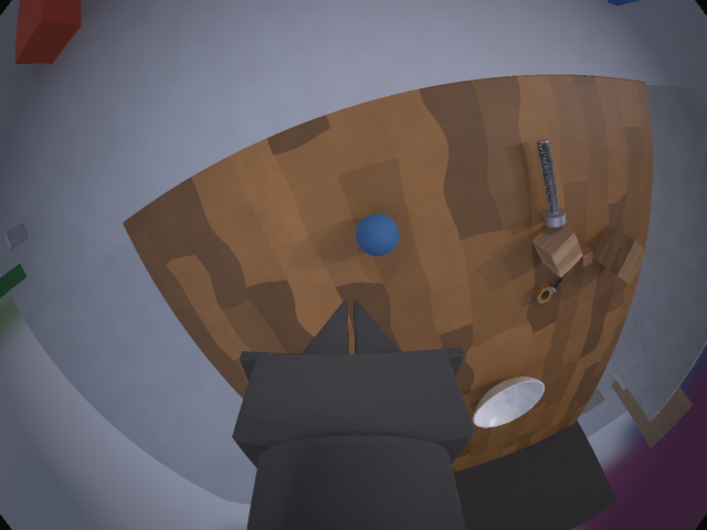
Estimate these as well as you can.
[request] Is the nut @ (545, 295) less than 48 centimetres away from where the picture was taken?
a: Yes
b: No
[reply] a
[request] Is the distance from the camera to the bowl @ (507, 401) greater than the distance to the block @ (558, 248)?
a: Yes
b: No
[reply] a
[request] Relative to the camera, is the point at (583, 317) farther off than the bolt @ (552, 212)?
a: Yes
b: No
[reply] a
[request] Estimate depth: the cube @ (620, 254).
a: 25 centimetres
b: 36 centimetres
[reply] a
